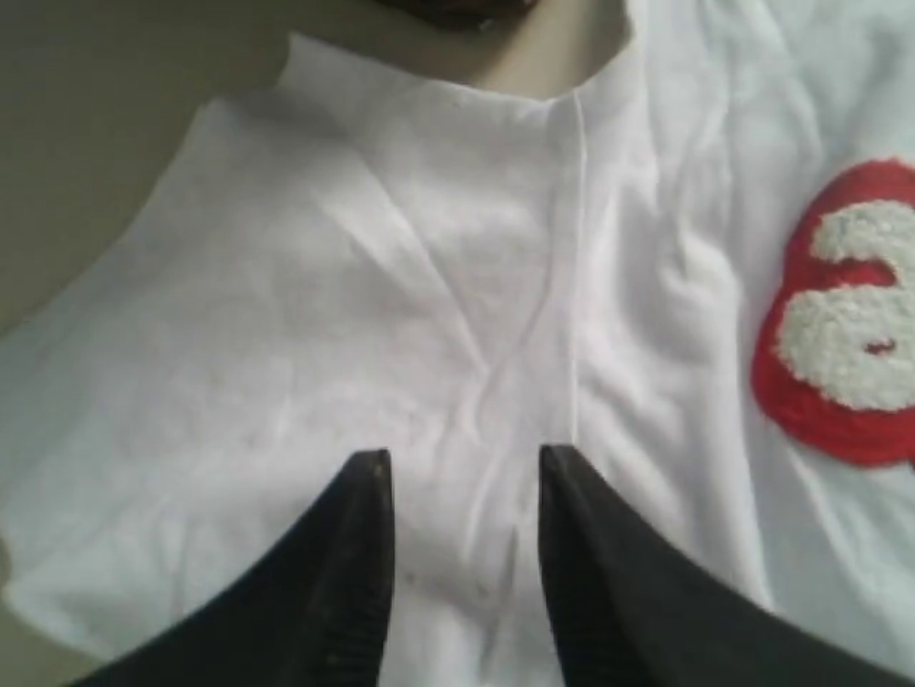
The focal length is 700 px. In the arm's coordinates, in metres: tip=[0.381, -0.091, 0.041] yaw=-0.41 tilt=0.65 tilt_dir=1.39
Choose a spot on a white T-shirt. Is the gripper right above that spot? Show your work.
White T-shirt: at (459, 278)
Where the gripper would land: (498, 502)
Offset right in the picture ≈ -0.011 m
Offset up in the picture ≈ 0.061 m
Picture right, in the arm's axes = (cos(yaw), sin(yaw)) = (cos(-0.41), sin(-0.41)) = (0.917, -0.399)
Picture up, in the arm's axes = (-sin(yaw), cos(yaw)) = (0.399, 0.917)
Move = offset right × picture right + offset up × picture up = -0.011 × (0.917, -0.399) + 0.061 × (0.399, 0.917) = (0.014, 0.060) m
New position = tip + move = (0.381, -0.091) + (0.014, 0.060) = (0.395, -0.031) m
Distance to move = √(0.014² + 0.060²) = 0.062 m
Lined up (within 0.02 m)? 0.062 ≥ 0.02, so no
